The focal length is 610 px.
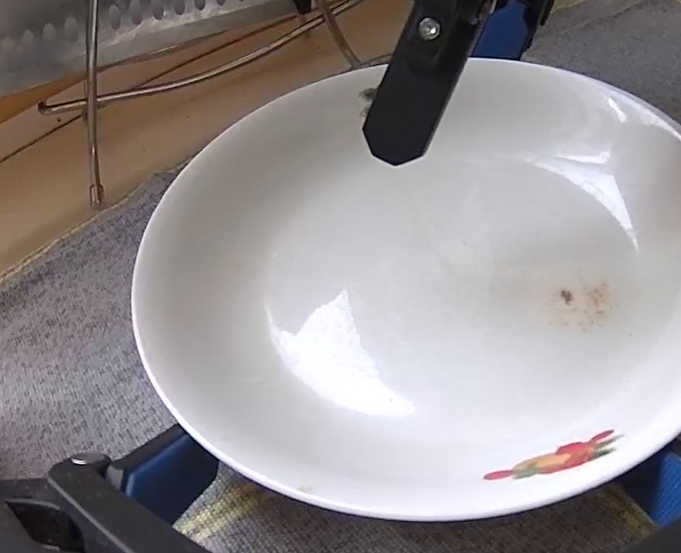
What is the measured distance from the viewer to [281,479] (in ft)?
0.39

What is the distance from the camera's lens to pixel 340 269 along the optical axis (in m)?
0.20

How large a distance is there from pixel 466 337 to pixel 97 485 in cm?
11.3

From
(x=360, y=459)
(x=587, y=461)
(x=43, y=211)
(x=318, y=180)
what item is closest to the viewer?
(x=587, y=461)

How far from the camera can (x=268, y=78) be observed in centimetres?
32.3

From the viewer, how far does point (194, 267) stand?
0.18 meters

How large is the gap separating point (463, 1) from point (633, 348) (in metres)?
0.10

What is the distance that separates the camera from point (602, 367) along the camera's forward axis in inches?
6.04

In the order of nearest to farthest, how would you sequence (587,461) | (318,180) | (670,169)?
1. (587,461)
2. (670,169)
3. (318,180)

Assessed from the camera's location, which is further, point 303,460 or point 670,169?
point 670,169

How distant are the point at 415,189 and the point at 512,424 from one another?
3.87 inches

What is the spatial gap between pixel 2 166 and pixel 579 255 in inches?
12.62

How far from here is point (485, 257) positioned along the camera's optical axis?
0.19 meters

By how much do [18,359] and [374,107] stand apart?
0.529 ft

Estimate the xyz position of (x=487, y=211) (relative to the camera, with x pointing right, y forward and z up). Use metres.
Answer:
(0.050, 0.204, 0.022)

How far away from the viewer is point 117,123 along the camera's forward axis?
0.32m

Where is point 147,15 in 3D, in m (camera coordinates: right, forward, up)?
(-0.089, 0.244, 0.115)

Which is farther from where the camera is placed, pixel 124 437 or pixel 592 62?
pixel 592 62

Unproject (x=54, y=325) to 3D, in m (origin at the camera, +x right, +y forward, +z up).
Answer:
(-0.111, 0.216, -0.019)

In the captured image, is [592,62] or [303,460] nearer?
[303,460]

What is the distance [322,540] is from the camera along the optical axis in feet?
0.47

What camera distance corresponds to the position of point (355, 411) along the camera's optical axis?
0.524 feet

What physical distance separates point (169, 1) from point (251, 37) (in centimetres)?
9.8
